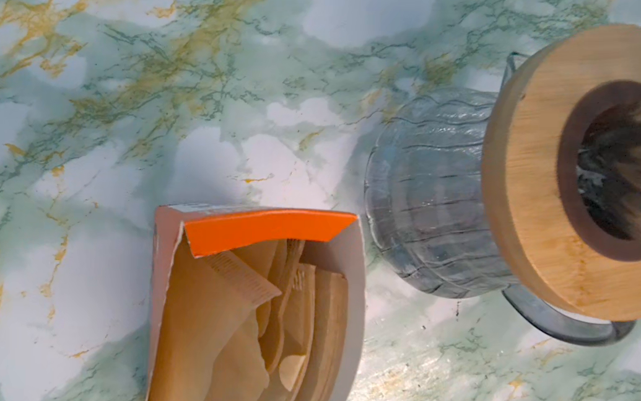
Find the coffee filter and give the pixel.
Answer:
(207, 336)

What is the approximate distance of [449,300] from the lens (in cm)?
27.5

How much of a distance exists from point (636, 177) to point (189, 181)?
18.1 centimetres

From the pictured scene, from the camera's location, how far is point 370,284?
0.256m

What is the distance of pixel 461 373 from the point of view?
0.276 m

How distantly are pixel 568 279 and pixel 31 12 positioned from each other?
0.260 m

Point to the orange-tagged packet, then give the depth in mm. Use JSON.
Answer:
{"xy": [265, 230], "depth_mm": 121}

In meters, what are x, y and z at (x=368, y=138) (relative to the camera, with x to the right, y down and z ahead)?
(0.025, -0.034, 0.257)

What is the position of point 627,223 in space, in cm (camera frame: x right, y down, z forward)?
(10.2, 0.8, 16.3)

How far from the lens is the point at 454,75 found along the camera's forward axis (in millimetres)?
279

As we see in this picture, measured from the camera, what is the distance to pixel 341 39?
0.825 feet

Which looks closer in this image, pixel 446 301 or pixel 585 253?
pixel 585 253

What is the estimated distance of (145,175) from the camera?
0.210m

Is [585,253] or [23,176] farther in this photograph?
[23,176]

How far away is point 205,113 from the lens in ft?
0.729

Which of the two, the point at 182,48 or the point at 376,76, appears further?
the point at 376,76

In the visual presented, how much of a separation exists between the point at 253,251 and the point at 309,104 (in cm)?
12.9

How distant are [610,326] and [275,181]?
168mm

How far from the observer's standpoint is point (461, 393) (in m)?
0.276
